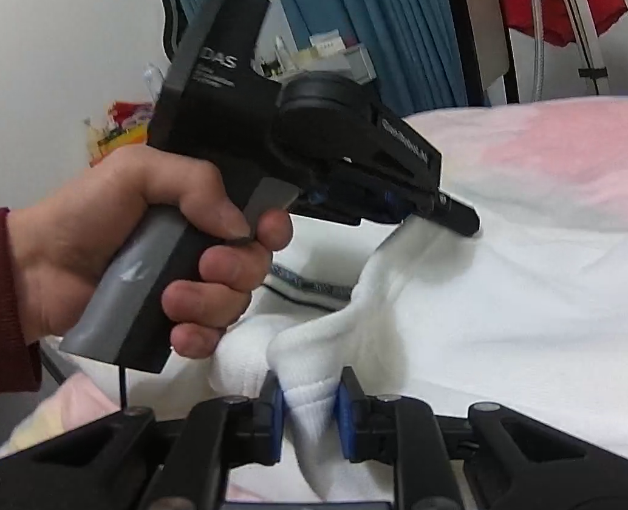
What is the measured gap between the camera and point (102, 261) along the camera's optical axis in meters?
0.187

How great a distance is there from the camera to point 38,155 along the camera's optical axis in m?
1.366

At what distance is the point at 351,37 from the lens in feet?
6.624

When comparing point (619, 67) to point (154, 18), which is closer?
point (619, 67)

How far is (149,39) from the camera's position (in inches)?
63.71

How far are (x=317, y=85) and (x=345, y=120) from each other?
0.062 feet

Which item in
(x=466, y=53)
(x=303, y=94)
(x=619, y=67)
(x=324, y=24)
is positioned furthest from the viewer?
(x=324, y=24)

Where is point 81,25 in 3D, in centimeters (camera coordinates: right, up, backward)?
(-88.0, 88.9, -140.9)

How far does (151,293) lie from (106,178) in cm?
5.3

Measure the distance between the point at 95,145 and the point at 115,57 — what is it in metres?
0.379

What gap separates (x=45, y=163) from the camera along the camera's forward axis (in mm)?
1388

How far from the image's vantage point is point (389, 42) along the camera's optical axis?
6.279 ft

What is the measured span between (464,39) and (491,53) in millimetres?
164

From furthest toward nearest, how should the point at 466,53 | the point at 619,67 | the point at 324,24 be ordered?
the point at 324,24
the point at 619,67
the point at 466,53

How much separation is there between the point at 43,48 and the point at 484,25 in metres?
1.468

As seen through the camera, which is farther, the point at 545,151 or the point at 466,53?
the point at 466,53

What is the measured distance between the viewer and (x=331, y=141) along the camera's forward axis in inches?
7.78

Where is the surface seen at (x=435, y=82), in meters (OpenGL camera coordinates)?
(0.545, 0.778, -1.887)

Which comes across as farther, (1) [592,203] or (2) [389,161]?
(1) [592,203]

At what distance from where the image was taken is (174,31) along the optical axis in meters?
1.649

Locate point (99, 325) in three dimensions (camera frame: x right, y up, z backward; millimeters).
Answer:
(-90, -29, -174)

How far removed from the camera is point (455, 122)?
0.631 m
